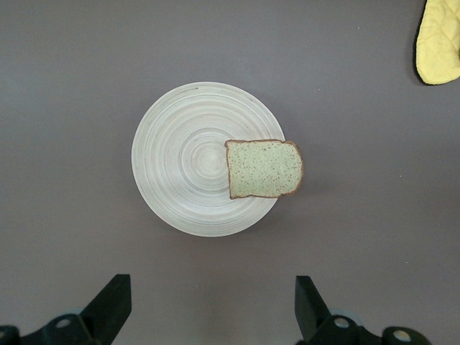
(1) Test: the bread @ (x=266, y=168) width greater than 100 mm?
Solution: yes
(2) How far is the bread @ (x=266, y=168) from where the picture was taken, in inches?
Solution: Its depth is about 20.4 in.
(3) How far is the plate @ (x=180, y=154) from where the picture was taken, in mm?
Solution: About 556 mm.
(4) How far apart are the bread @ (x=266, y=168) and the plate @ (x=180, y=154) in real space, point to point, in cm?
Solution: About 17.4 cm apart.
